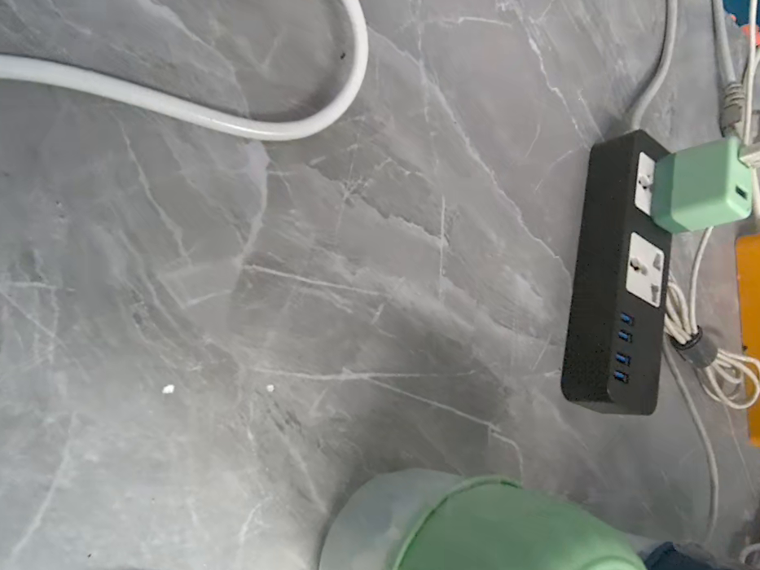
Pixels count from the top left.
To remove the black power strip from the shot by discarding one half, left or right, which half goes? Right.
Facing the same way as the lens, would the black power strip be off to your left or right? Right.
Suppose the picture is rotated 270 degrees counterclockwise. Is the green adapter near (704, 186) then in the top or bottom half? Bottom.
If you slide a card upward over the picture from the bottom, which of the green adapter or the black power strip disappears sooner? The black power strip.
If someone viewed this photo upside down, would the green adapter look lower than the black power strip to them? Yes.
With columns numbered from the left edge, is the column shift that would bring the green adapter to the centre negative or positive? Negative.
